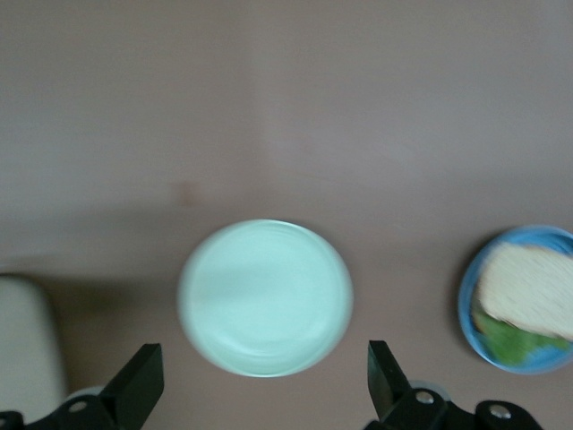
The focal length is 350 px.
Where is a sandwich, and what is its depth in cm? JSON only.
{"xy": [529, 290], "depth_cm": 45.4}
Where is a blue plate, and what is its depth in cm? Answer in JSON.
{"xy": [466, 310], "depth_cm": 45.4}
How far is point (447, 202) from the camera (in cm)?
45.0
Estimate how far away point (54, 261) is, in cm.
41.4
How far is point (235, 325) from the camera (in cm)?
43.7
